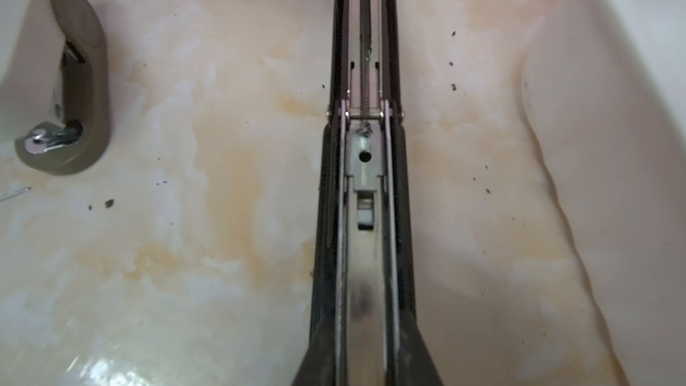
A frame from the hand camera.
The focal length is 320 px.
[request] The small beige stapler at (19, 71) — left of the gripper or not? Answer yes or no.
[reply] yes
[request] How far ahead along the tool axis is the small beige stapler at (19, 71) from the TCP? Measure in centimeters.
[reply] About 3cm along the axis.
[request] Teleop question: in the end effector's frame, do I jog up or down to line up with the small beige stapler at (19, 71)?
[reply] You'd move up.
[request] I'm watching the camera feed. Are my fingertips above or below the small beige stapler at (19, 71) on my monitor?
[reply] The fingertips appear below the small beige stapler at (19, 71) in the photo.
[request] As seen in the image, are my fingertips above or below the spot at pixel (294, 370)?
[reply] The fingertips appear above the spot at pixel (294, 370) in the image.
